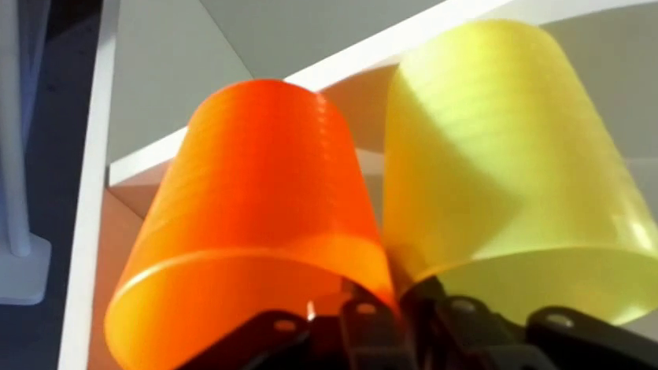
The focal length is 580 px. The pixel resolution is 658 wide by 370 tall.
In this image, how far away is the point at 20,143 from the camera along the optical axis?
0.581 meters

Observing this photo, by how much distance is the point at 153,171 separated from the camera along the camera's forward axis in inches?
8.60

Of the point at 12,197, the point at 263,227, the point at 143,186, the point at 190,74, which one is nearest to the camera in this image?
the point at 263,227

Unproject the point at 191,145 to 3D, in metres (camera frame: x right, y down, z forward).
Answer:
(-0.042, -0.012, 0.174)

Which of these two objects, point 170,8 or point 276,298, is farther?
point 170,8

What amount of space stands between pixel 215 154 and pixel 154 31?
8.01 inches

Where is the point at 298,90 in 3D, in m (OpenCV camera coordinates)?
(-0.010, -0.032, 0.195)

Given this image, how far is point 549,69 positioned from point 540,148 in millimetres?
37

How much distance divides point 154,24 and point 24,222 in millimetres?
462

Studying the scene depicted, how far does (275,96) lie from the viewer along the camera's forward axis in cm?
18.6

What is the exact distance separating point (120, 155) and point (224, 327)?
3.96 inches

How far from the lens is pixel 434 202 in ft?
0.514

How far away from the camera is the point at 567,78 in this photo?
0.183 metres

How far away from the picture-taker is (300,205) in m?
0.147

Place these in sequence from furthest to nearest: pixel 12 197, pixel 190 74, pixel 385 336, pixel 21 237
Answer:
pixel 21 237, pixel 12 197, pixel 190 74, pixel 385 336

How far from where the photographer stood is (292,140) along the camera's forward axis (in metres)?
0.168

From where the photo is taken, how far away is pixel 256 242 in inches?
5.29

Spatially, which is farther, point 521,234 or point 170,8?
point 170,8

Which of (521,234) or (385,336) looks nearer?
(385,336)

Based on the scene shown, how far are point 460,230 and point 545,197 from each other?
0.021m

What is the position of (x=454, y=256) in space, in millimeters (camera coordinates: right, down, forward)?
(31, 18, 145)

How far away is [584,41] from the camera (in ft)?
0.697
